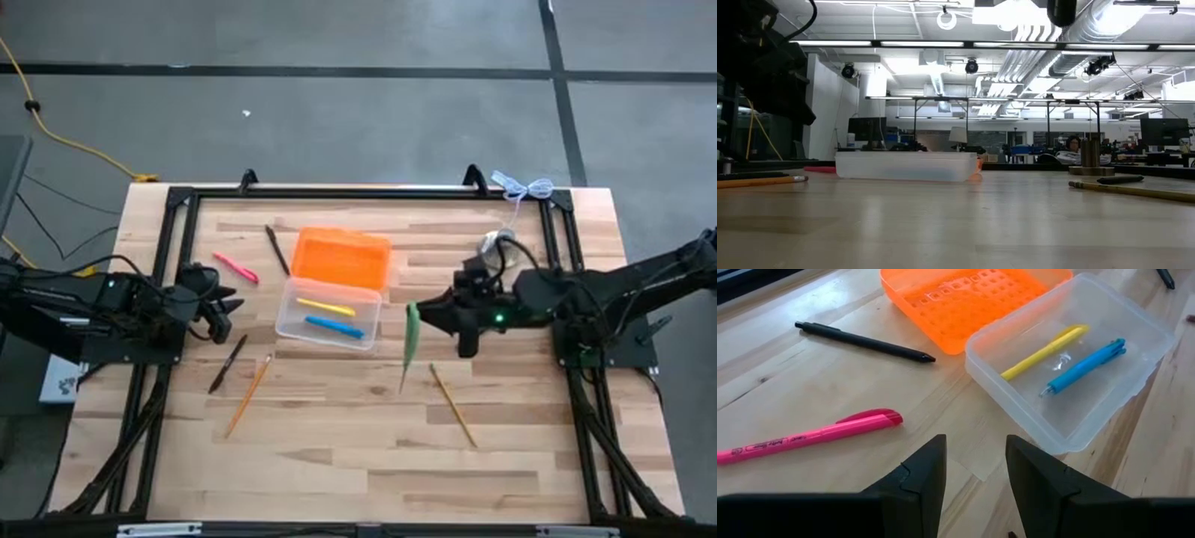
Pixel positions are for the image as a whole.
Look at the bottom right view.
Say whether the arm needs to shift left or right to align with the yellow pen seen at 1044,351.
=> right
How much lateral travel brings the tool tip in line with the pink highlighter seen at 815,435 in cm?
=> left: 12.1
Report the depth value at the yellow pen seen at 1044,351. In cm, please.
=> 26.2
